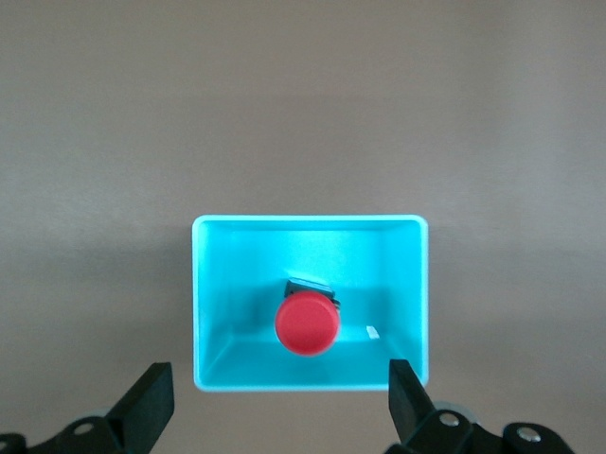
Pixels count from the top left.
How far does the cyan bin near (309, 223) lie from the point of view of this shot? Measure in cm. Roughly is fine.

~25 centimeters

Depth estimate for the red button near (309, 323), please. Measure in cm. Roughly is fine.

~22 centimeters

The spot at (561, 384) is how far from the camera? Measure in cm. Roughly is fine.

~29 centimeters

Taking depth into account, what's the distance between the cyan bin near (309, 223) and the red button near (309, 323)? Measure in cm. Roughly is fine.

~7 centimeters

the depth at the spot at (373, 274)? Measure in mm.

~293 millimeters

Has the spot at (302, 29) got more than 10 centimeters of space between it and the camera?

yes

